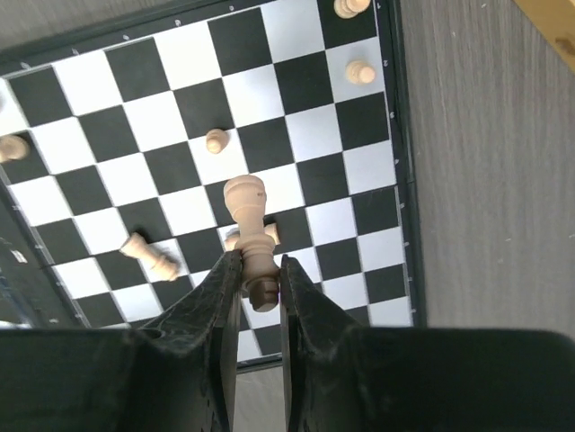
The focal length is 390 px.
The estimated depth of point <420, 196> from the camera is 331 mm.
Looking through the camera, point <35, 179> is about 280 mm away.
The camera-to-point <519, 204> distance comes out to 341 mm.
